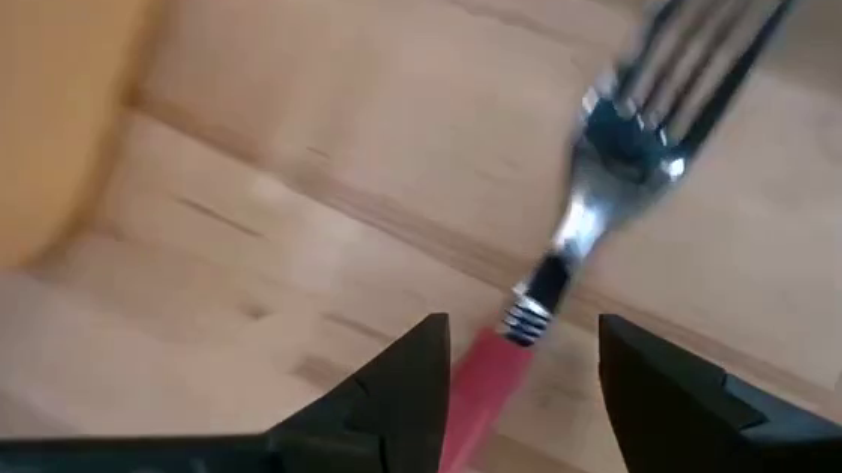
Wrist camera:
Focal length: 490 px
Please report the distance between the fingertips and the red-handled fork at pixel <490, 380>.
1.7 centimeters
